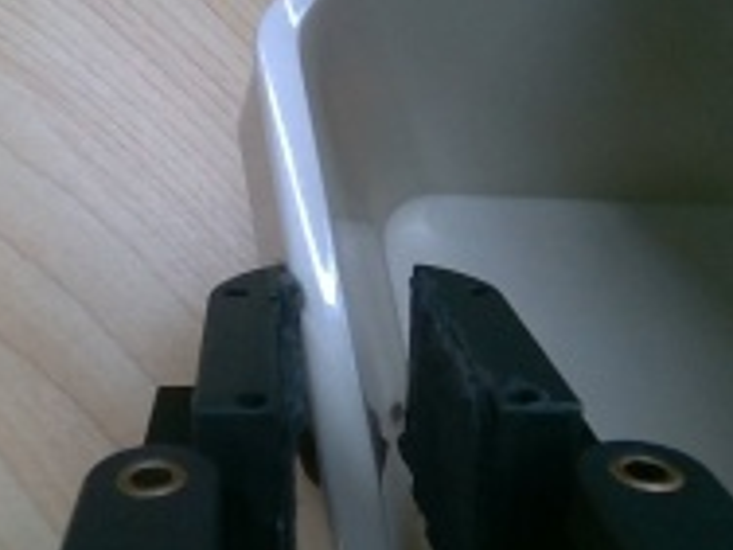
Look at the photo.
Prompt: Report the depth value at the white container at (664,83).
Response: Around 18.2 cm.

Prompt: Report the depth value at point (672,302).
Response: Around 20.3 cm.

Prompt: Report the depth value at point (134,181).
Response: Around 17.1 cm.

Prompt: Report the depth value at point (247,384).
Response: Around 7.7 cm.

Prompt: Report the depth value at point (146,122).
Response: Around 17.8 cm.

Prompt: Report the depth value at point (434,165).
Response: Around 18.9 cm.

